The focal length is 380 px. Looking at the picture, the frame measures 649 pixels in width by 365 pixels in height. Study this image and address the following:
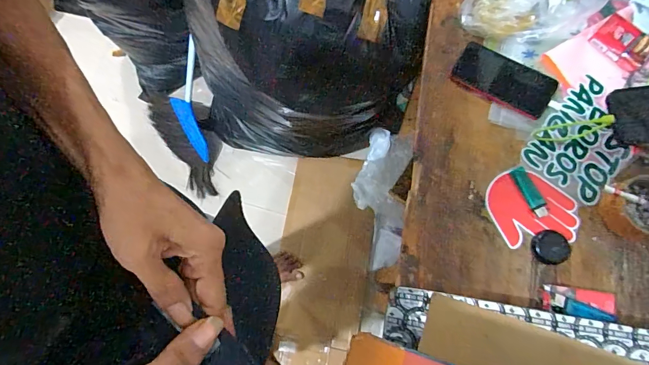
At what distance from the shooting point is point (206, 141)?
4.598ft

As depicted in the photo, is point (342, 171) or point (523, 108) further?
point (342, 171)

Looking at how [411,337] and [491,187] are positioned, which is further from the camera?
[491,187]

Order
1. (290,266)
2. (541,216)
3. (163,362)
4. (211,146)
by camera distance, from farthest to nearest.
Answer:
(211,146), (290,266), (541,216), (163,362)

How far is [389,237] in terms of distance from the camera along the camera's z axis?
1.231 meters

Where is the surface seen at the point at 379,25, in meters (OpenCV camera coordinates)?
(0.101, -0.289, 0.698)

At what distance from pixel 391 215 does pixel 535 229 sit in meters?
0.684

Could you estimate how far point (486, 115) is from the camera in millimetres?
600

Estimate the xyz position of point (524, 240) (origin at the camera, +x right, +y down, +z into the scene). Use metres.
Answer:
(0.289, 0.083, 0.545)

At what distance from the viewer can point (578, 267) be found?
535 mm

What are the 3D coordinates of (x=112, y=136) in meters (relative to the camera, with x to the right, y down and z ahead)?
(-0.155, -0.033, 0.277)

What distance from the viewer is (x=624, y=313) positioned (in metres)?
0.514

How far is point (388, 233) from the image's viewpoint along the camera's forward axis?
1.234 metres

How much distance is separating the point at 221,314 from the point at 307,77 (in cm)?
60.3

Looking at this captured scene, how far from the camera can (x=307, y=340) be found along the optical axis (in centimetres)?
120.0

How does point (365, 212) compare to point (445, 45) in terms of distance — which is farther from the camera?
point (365, 212)

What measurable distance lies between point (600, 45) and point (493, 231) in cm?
35.5

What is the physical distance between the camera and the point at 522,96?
1.959 feet

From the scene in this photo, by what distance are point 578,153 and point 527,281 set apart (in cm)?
21.7

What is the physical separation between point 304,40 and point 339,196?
2.227ft

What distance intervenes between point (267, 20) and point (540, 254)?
1.961ft

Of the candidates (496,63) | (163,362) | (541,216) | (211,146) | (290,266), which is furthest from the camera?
(211,146)

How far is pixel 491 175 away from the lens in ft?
1.885
